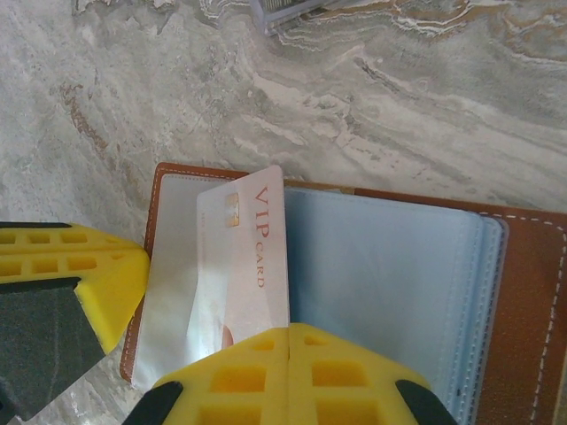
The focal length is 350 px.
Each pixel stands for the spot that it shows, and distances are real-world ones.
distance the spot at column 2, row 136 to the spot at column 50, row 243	0.189 m
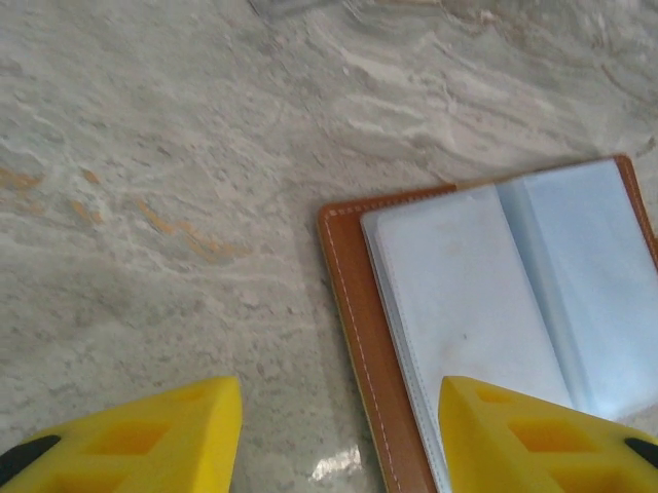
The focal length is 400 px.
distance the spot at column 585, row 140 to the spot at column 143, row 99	0.192 m
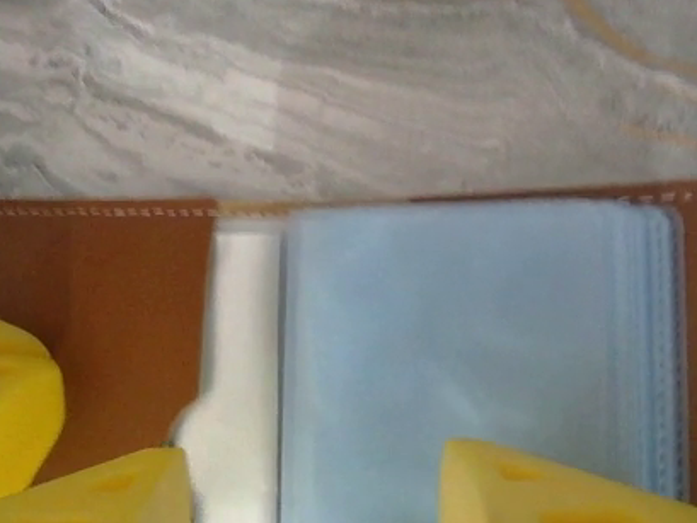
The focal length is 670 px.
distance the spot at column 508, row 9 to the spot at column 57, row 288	0.117 m
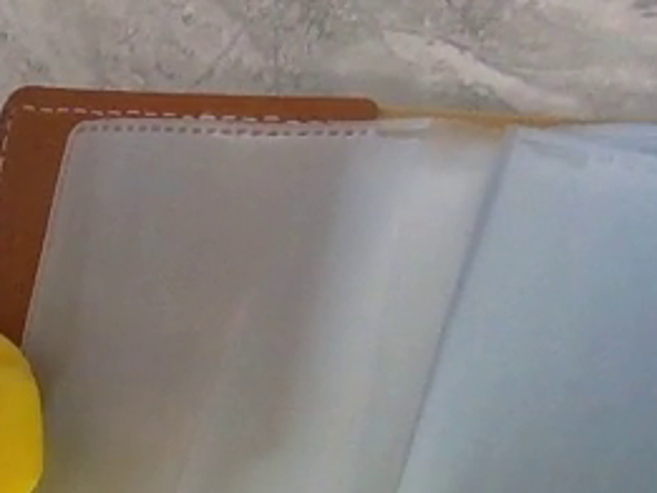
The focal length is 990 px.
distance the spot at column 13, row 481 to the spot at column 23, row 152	0.058 m
